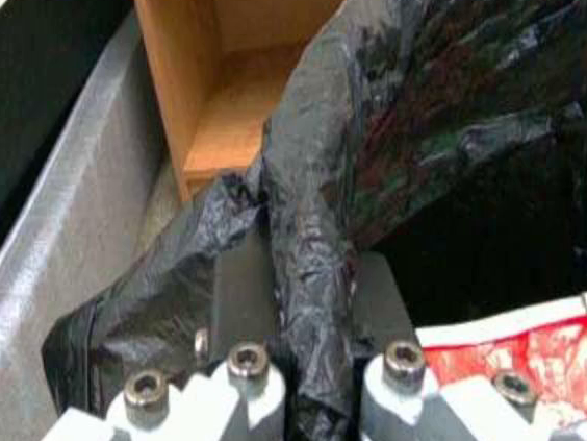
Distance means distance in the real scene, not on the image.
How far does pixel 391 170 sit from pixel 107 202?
0.510 metres

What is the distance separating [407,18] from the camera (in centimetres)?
14.0

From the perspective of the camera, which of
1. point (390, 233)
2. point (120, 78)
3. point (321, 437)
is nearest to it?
point (321, 437)

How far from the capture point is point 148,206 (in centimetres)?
76.2

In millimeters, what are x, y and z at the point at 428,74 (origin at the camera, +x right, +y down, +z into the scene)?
(41, -33, 160)

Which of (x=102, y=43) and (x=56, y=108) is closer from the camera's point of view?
(x=56, y=108)

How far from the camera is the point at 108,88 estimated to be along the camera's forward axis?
2.143 ft

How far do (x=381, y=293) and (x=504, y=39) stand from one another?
93mm

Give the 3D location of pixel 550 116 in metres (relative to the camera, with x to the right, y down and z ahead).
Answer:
(0.093, -0.028, 0.195)

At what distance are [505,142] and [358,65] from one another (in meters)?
0.091

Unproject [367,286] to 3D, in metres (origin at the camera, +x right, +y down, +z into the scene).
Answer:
(0.016, 0.011, 0.117)

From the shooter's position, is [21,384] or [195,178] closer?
[21,384]

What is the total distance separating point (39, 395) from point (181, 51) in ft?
1.386

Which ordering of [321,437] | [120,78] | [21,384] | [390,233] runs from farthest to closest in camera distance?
[120,78], [21,384], [390,233], [321,437]

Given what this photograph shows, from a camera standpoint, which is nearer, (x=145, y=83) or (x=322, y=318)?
(x=322, y=318)

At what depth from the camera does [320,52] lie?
12.9 cm

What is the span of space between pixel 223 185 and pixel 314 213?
1.51 inches

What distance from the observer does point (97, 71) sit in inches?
26.17

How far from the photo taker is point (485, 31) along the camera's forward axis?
166mm

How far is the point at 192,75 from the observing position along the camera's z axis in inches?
30.60

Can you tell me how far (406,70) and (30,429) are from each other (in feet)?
1.412

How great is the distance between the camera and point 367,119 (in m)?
0.137

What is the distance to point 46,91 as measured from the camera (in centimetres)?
54.6
